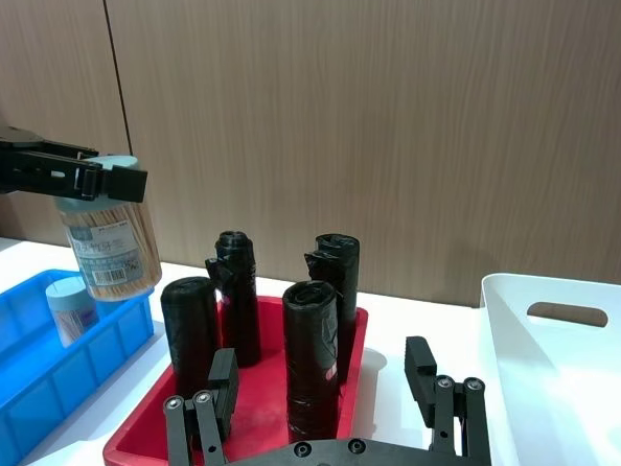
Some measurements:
point 283,133 depth (from camera) (cm):
58.9
more distant: point 237,152 or point 377,91:
point 237,152
far object point 105,394 vs point 6,109:
point 6,109
depth of point 60,97 (cm):
68.1
lens-to-point 16,99 distance (cm):
70.8
point 60,97–point 105,394 distance (cm):
50.5
point 283,133 to point 237,152 dist (cm):
8.1
